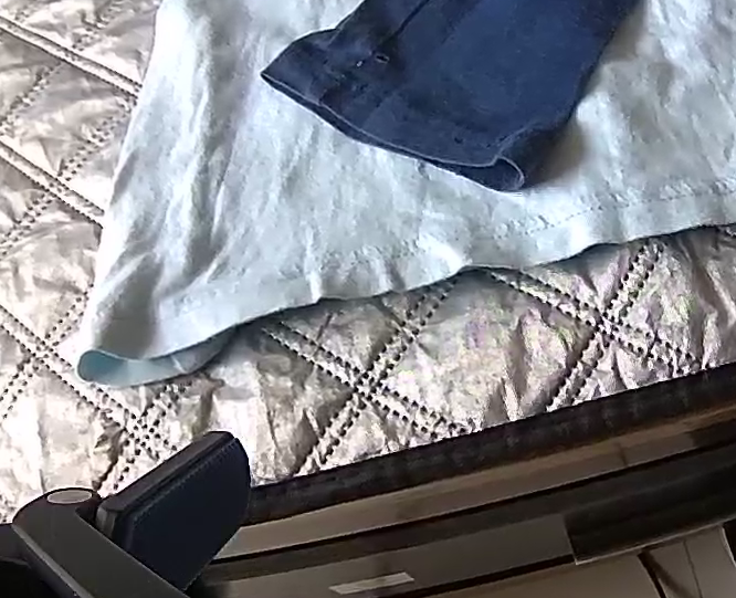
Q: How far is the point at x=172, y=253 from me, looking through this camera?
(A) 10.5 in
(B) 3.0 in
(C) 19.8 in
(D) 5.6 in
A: A
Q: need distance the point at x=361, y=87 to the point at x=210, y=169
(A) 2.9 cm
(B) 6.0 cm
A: B
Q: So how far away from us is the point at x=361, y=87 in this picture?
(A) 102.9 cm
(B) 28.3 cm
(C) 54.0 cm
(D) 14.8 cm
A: B
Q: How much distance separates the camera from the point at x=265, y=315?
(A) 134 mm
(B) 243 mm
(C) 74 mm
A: B
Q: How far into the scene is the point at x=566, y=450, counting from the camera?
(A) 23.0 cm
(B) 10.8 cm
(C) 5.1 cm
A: A
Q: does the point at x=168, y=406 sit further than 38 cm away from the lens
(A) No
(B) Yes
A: A
